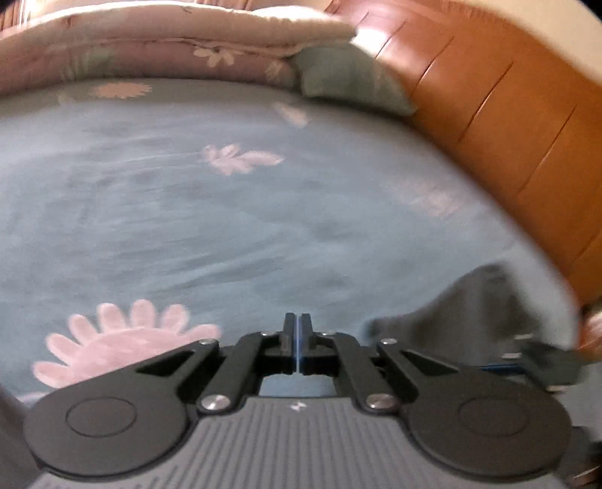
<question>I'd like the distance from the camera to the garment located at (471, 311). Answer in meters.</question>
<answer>About 0.286 m from the camera.</answer>
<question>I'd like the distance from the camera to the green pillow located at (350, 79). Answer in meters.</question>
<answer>About 0.712 m from the camera.</answer>
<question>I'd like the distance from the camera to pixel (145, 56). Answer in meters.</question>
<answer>About 0.504 m from the camera.</answer>
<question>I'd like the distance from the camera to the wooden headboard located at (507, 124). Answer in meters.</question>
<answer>About 0.593 m from the camera.</answer>
